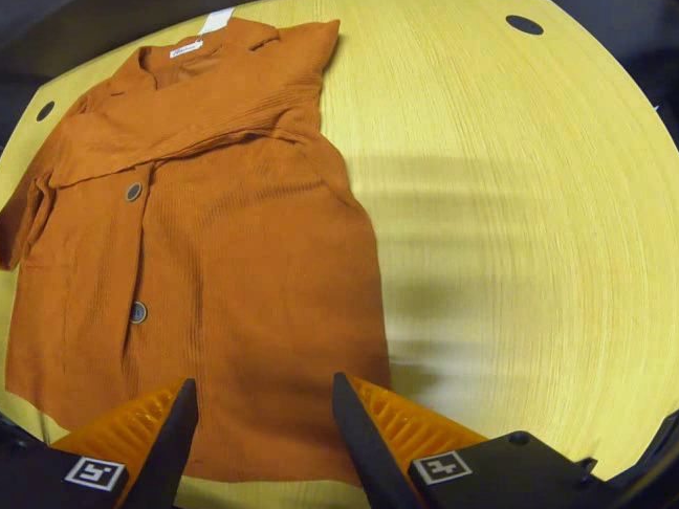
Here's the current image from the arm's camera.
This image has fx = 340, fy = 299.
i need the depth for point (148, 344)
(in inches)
9.8 in

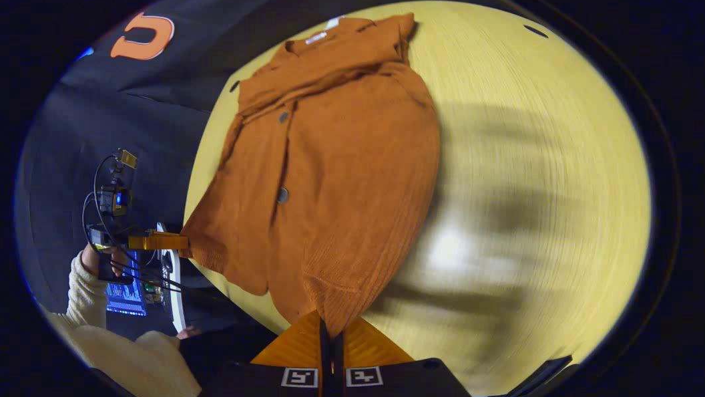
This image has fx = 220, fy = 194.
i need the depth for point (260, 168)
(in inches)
11.7 in

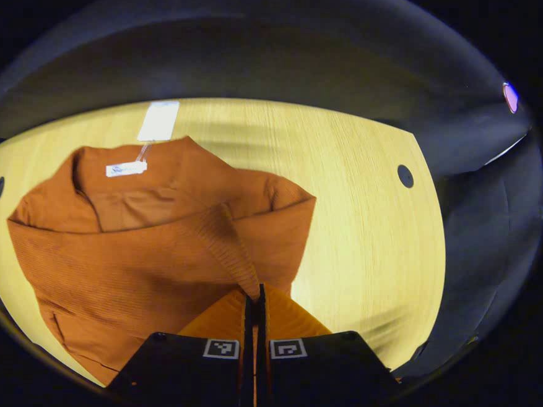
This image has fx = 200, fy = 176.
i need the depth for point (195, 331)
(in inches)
2.9 in

